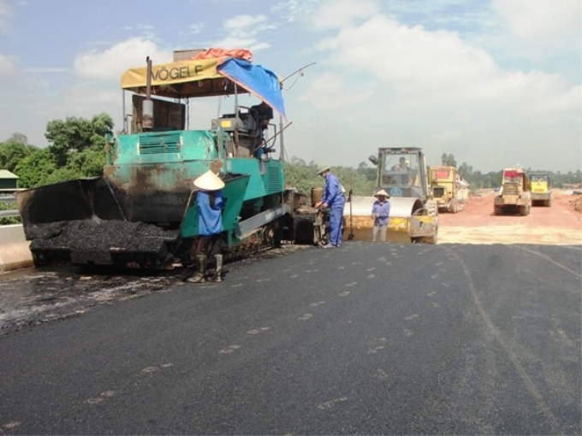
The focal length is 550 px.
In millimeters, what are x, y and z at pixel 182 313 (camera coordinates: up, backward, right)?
(-887, -5078, -1006)

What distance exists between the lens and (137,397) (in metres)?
3.23

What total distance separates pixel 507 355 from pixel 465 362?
0.53m

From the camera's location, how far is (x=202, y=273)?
6.70 meters

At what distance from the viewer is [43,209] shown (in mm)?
7570

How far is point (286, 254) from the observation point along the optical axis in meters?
9.60

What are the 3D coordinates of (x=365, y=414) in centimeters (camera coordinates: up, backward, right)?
(-115, -319, 43)

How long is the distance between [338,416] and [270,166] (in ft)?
22.7

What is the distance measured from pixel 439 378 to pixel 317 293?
7.90ft

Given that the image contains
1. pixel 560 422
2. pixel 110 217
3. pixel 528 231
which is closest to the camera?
pixel 560 422

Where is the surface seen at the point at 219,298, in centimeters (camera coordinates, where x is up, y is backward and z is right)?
(-85, -572, -75)

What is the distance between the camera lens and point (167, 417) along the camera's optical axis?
301 centimetres

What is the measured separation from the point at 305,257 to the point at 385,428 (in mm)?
6018

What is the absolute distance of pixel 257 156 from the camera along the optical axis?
933 cm

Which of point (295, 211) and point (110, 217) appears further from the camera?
point (295, 211)

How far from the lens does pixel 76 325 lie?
15.2 ft

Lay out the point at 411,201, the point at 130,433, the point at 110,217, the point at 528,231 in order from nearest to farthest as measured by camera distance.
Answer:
1. the point at 130,433
2. the point at 110,217
3. the point at 411,201
4. the point at 528,231

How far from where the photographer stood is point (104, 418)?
296cm

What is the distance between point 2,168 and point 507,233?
28580 millimetres

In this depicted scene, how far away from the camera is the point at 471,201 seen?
46.6m

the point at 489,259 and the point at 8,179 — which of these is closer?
the point at 489,259

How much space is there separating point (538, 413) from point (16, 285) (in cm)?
554

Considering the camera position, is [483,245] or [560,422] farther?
[483,245]
